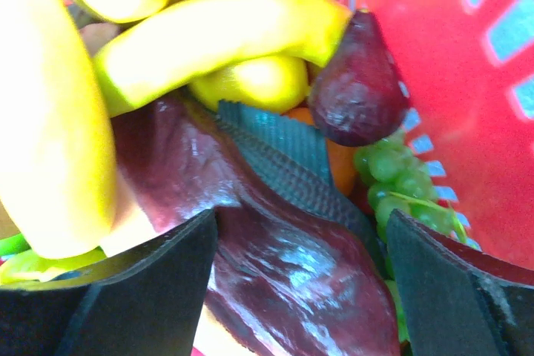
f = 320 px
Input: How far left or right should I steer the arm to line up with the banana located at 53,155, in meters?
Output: 0.087 meters to the left.
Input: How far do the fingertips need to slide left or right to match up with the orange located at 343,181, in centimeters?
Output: 2.4 centimeters to the right.
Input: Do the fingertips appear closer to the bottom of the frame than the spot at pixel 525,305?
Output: No.
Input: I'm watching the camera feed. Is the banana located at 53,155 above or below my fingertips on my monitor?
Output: Above.
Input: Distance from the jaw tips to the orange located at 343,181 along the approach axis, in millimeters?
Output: Approximately 33 millimeters.
